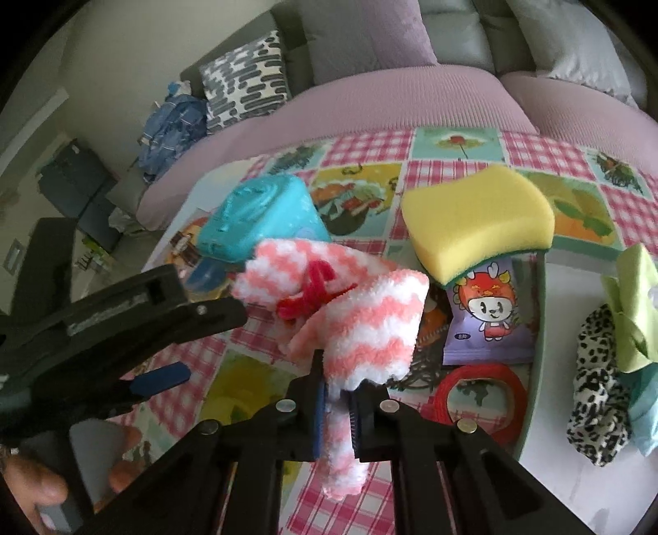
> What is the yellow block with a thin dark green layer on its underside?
A sponge
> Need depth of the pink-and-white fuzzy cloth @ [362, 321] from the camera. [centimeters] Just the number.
11.0
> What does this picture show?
A black gripper holds a striped fuzzy cloth over a table with a checked, picture-printed cover, with a sponge, a small packet and other items around it and a pink sofa behind.
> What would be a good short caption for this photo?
A gripper picks up a fuzzy striped cloth from a cluttered table.
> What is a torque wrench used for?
It is used to tighten a nut or bolt to a specific torque.
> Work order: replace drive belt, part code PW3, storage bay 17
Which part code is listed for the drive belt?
The part code listed is PW3.
